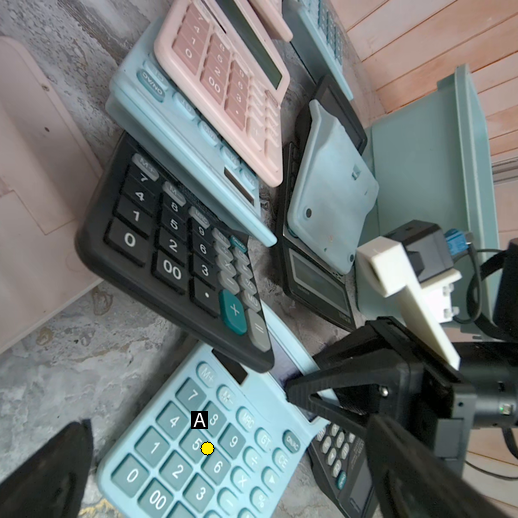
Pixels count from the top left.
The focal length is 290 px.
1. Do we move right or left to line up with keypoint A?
Left.
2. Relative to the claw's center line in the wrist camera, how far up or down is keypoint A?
Down by 9.0 cm.
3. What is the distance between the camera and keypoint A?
Around 18.2 cm.
